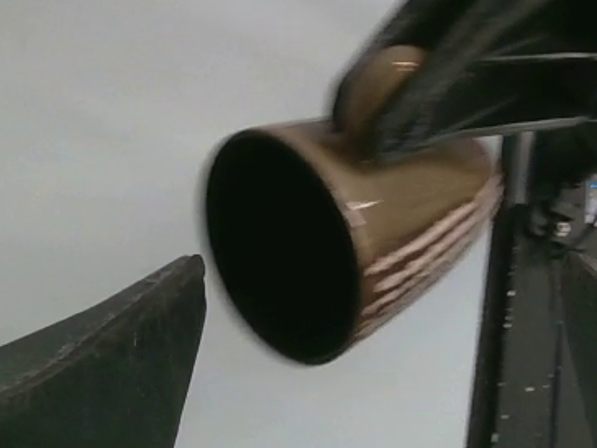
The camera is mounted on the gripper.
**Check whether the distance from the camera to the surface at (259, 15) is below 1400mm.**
Yes

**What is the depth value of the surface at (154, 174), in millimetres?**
~563mm

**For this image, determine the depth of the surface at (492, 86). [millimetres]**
~175mm

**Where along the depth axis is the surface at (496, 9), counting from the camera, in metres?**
~0.149m

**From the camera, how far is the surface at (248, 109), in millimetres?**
~605mm

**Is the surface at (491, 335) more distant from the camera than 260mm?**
Yes

